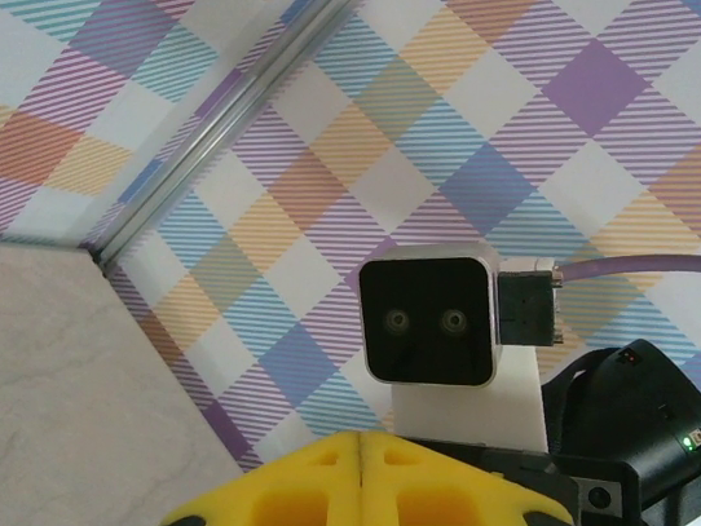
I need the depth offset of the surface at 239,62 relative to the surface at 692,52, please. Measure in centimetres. 12.8 cm.
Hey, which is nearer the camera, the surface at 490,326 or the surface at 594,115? The surface at 490,326.
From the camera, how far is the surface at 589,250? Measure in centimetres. 60.7 cm.
